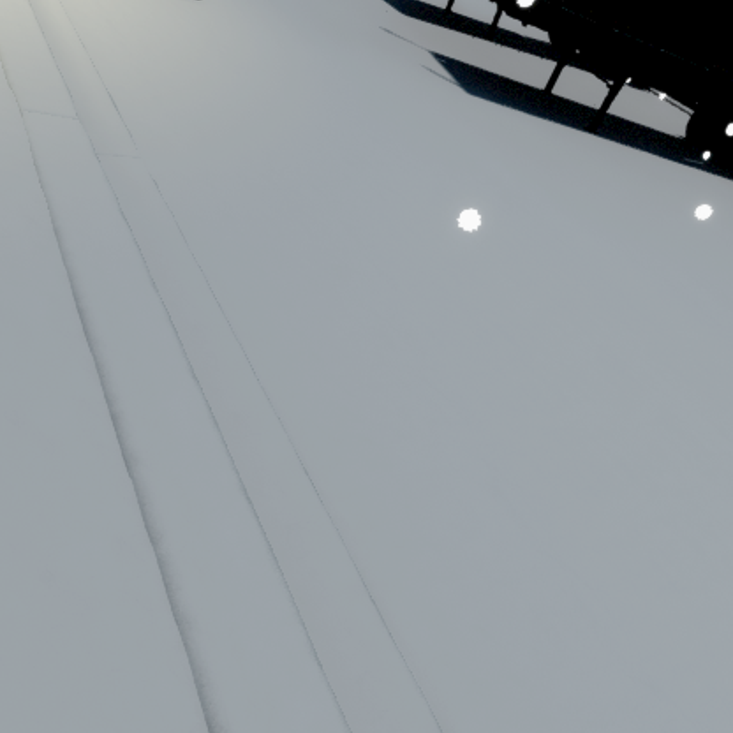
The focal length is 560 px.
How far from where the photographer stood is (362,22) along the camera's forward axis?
1103cm

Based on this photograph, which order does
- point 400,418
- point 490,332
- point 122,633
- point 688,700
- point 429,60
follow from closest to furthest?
point 122,633
point 688,700
point 400,418
point 490,332
point 429,60

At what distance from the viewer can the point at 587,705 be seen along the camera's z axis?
2121 mm

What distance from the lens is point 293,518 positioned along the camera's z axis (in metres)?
2.25

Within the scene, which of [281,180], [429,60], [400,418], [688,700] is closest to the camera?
[688,700]

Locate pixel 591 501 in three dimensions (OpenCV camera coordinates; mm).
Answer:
(1247, 766, 3097)

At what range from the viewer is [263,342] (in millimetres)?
3195

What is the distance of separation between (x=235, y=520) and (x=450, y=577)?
1.04 m

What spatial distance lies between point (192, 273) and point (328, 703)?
249 cm

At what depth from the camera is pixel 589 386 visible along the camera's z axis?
4035 mm

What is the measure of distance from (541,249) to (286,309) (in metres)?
3.19

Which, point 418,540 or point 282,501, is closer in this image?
point 282,501

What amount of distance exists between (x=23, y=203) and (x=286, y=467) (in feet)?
6.38

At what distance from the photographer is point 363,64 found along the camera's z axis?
8.75 m

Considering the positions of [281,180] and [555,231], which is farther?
[555,231]

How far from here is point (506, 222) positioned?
589cm

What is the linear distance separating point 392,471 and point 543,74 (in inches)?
529

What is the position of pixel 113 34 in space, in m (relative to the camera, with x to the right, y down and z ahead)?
(-2.56, -3.28, 6.12)

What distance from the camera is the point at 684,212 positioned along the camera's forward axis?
8.75 metres

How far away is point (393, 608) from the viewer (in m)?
2.18

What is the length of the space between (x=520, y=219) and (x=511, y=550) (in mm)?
4299

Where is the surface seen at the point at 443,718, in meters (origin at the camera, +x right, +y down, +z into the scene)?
(0.28, 1.28, 1.90)

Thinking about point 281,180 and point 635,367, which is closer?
point 635,367
